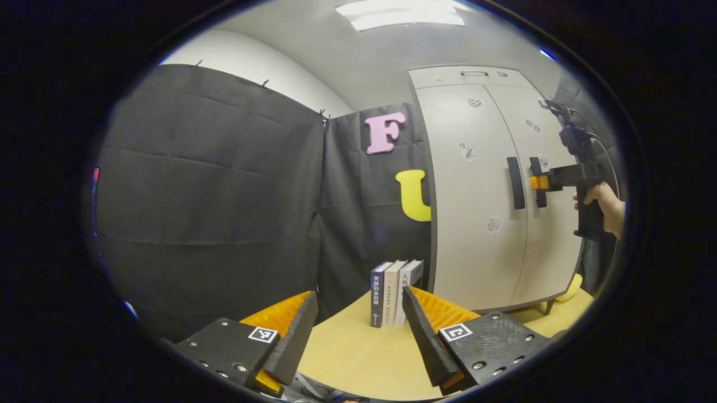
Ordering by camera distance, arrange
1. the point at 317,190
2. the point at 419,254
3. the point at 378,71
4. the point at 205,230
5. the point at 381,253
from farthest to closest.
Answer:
the point at 378,71, the point at 317,190, the point at 381,253, the point at 419,254, the point at 205,230

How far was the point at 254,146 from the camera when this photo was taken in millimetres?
791

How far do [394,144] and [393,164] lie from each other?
0.16 meters

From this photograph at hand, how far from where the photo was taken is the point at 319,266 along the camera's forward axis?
113.7 centimetres

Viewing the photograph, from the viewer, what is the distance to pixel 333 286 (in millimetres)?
1118

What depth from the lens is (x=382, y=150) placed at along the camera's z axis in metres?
1.10

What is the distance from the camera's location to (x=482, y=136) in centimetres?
39.2

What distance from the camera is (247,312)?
0.62 m

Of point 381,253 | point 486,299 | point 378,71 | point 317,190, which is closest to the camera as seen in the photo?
point 486,299

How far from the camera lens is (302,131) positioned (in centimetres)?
112.2

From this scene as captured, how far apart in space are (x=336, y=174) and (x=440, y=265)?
0.93m

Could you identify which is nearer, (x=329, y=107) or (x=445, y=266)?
(x=445, y=266)

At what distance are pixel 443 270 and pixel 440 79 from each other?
74.0cm

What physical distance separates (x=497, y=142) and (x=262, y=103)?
1.19 metres

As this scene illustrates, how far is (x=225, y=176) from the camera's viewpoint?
2.165 ft

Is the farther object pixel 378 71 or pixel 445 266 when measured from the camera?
pixel 378 71

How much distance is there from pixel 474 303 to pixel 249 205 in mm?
1014

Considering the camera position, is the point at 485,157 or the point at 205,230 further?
the point at 205,230

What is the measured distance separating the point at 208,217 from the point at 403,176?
3.400 ft

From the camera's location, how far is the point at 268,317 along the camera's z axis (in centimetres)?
8.7

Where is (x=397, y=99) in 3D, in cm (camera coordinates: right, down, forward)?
(66.4, -193.3, 239.2)

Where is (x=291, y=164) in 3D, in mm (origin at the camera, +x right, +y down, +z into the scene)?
(-398, -271, 1011)

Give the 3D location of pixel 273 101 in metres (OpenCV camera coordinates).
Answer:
(-0.541, -0.754, 0.888)
